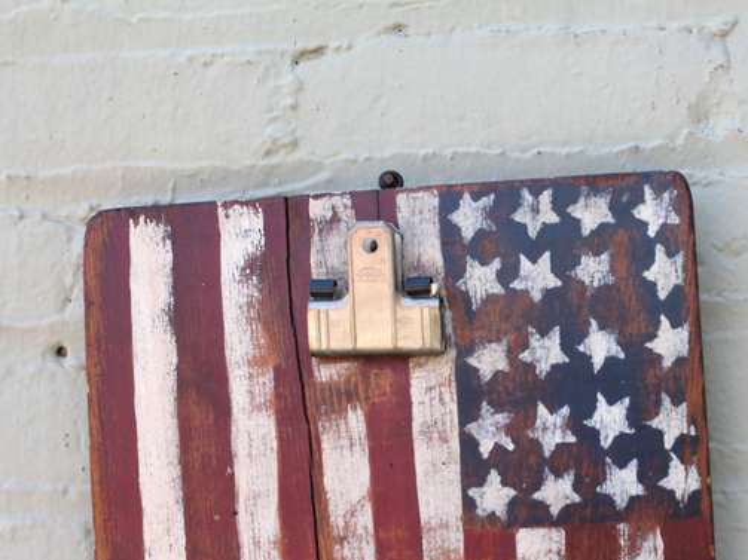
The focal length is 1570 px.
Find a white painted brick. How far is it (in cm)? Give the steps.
Pixel: (503, 91)
Edges: (301, 103), (708, 76)
Size in the image = √((708 − 301)² + (103 − 76)²) = 408 px
True size ≈ 20.3 cm
Distance from the camera = focal length × true size / size in the image = 1570 × 20.3 / 408 = 78.1 cm
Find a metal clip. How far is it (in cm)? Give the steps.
Pixel: (375, 302)
Edges: (310, 281), (442, 327)
Size in the image = √((442 − 310)² + (327 − 281)²) = 140 px
True size ≈ 6.5 cm
Distance from the camera = focal length × true size / size in the image = 1570 × 6.5 / 140 = 72.9 cm
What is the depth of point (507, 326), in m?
0.738
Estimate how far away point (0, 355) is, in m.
0.783
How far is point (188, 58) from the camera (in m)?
0.791
